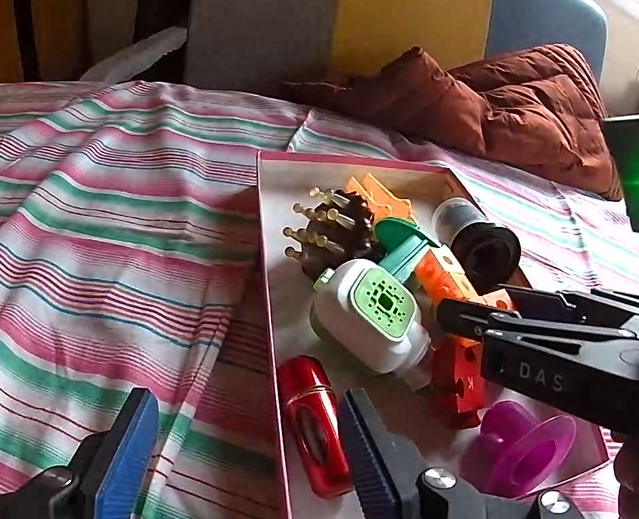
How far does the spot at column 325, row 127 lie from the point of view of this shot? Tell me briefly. Close to 47.6 centimetres.
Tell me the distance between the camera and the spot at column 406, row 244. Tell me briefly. 26.7 centimetres from the camera.
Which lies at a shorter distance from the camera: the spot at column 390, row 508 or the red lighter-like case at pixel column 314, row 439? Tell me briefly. Closer: the spot at column 390, row 508
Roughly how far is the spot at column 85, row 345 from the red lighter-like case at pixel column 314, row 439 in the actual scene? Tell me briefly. I'd say 14.4 centimetres.
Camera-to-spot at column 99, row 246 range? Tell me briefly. The depth is 27.8 centimetres.
